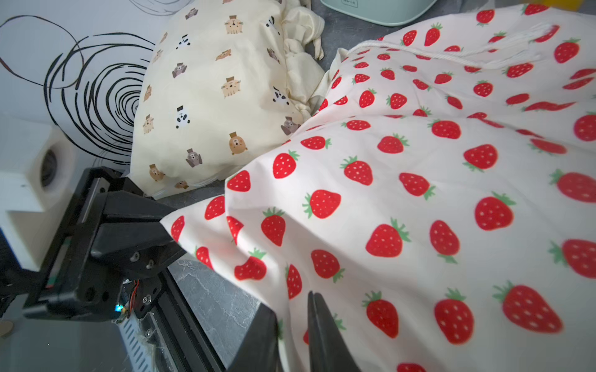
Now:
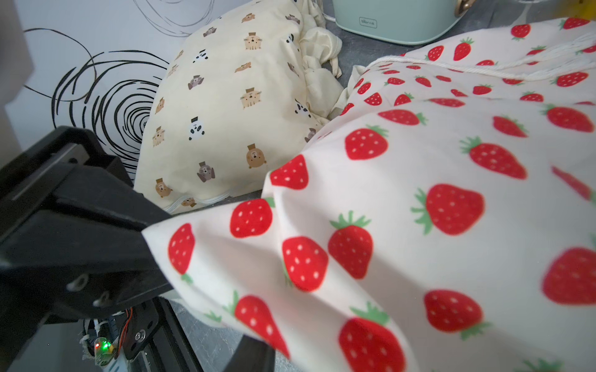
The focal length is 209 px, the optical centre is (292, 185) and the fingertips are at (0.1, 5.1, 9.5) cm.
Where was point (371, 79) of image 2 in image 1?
[343, 73]
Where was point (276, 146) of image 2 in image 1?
[254, 134]
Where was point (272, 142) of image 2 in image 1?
[251, 130]
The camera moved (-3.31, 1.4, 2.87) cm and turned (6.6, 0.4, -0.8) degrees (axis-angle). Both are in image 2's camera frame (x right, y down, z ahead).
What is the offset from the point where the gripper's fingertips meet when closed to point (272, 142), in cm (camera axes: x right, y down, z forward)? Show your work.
Same point in image 1: (251, 130)
Lens distortion: small
With the camera's turn undone = (251, 130) rotated by (-6.6, -0.4, 0.8) degrees = (251, 154)
Shift in x = 251 − 272 = -21 px
Pixels from centre = 251 − 292 = -41 px
Depth = (focal length × move right − pixels from centre × move ahead) ÷ shift = (209 × (-3.31) − (-41) × 2.87) ÷ (-21) = (-691.79 − (-117.67)) ÷ (-21) = -574.12 ÷ (-21) = 27.3 cm
Right of the camera ≈ -2.7 cm
Down from the camera ≈ -5.3 cm
Offset = (right, down, depth) − fingertips = (-2.7, -5.3, 27.3) − (0.1, 5.1, 9.5) = (-2.8, -10.4, 17.8) cm
Between the fingers? no
